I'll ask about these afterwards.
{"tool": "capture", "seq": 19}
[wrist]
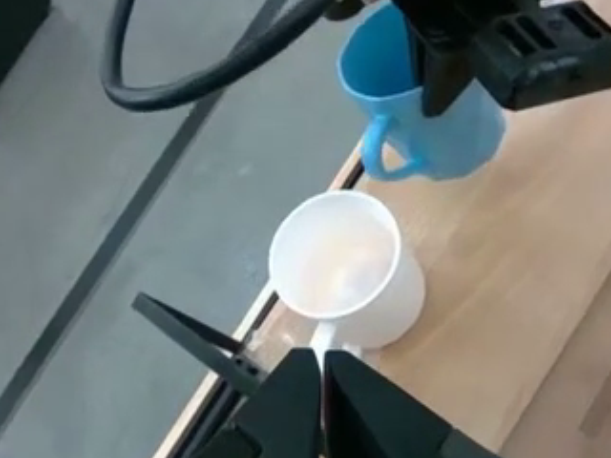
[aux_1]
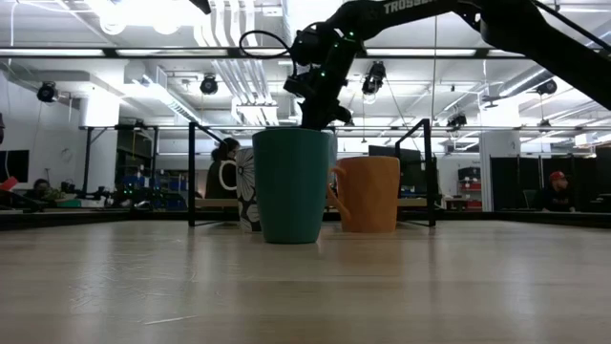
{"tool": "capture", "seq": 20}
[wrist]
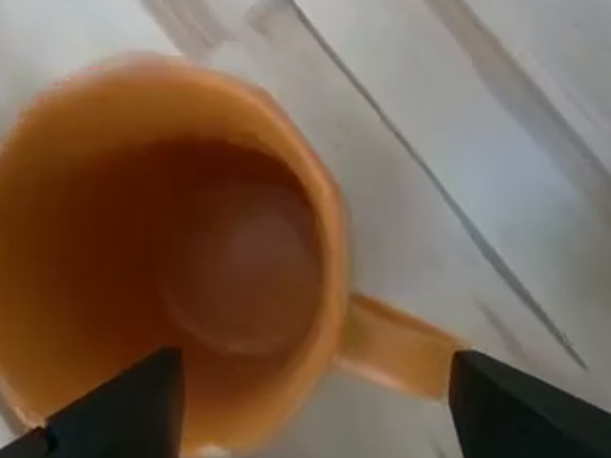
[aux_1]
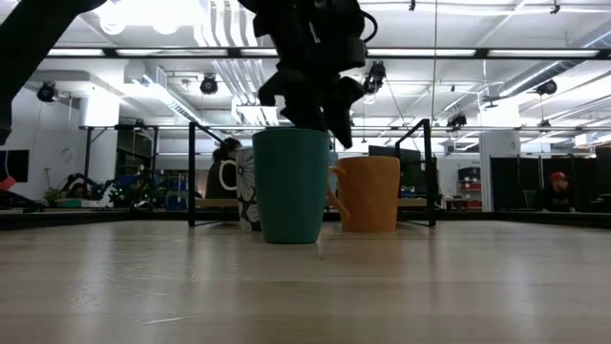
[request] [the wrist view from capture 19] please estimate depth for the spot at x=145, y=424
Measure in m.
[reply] 1.51 metres
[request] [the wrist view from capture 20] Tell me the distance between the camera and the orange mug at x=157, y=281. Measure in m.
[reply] 0.22 metres
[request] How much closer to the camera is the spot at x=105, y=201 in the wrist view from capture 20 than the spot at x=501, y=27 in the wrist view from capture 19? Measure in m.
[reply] 0.08 metres
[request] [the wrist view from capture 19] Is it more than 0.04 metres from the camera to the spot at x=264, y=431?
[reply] yes
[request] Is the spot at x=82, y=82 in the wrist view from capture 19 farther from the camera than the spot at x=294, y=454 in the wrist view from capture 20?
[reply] yes
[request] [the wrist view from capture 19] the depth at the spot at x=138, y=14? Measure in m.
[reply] 2.29 metres
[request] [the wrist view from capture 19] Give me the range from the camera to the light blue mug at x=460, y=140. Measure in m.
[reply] 0.39 metres
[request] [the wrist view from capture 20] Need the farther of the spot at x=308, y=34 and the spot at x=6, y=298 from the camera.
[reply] the spot at x=308, y=34
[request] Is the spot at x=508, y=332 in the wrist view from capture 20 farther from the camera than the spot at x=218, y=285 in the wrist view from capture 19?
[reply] no
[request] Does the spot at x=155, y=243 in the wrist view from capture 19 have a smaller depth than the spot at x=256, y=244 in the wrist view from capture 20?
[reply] no
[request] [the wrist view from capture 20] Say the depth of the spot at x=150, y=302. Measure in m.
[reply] 0.21 metres
